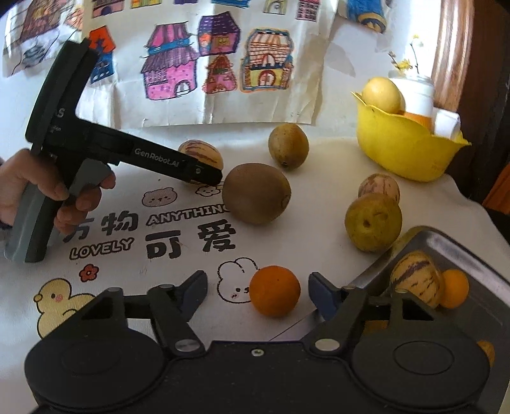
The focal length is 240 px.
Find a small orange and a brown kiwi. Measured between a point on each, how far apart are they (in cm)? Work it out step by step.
Small orange: at (274, 294), depth ≈ 13.9 cm
Brown kiwi: at (256, 197), depth ≈ 19.0 cm
Offset across the image ≈ 6.3 cm
Depth offset = 19.0 − 13.9 = 5.1 cm
Straight-line distance = √(offset across the image² + depth offset²) = √(6.3² + 5.1²) = 8.1 cm
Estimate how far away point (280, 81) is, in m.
0.314
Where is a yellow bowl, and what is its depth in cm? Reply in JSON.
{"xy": [401, 149], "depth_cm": 27.2}
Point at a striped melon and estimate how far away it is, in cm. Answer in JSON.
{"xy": [416, 281], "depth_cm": 12.9}
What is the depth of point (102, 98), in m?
0.239
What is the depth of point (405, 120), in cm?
23.5
